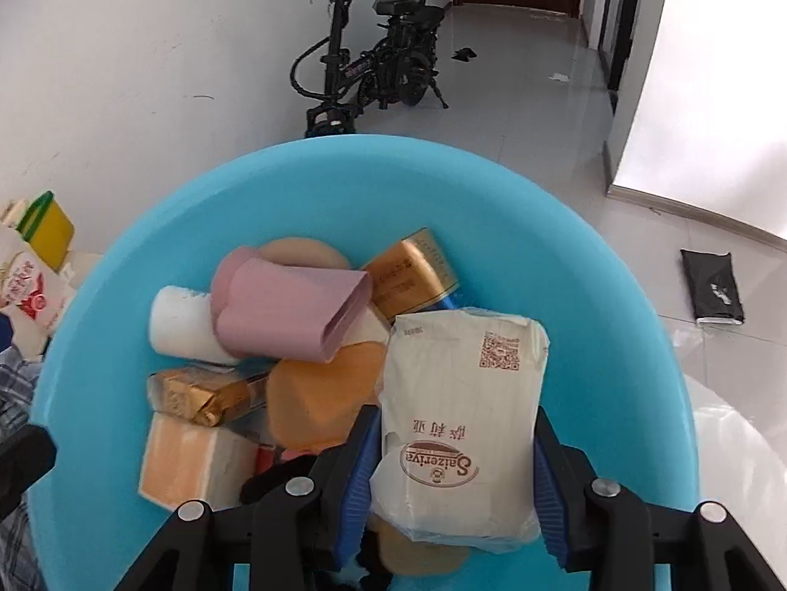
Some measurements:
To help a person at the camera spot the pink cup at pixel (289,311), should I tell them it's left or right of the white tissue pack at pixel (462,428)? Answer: left
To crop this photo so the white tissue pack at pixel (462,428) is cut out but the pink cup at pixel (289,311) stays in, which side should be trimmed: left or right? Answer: right
